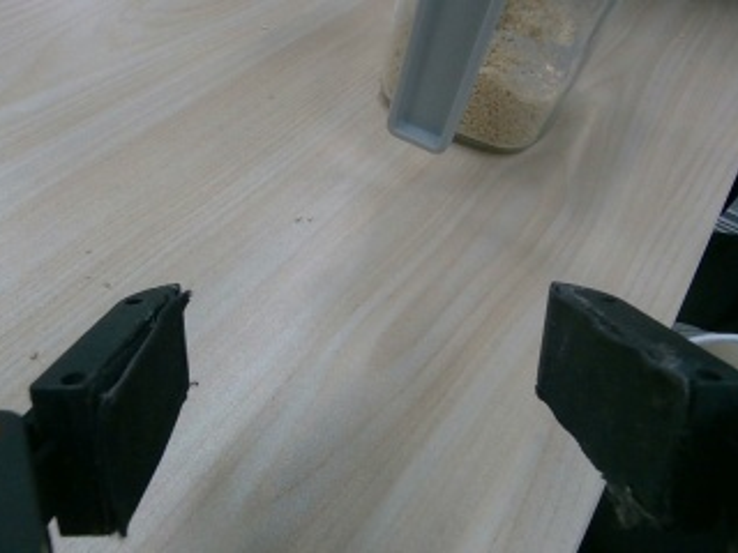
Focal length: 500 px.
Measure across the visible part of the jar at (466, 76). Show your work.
Physical size ≈ 7.0 cm
Opposite edges: (383, 76), (575, 76)
Size in the image = 575 - 383 = 192 px
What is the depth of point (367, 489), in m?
0.124
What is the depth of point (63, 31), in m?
0.223
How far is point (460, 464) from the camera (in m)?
0.130
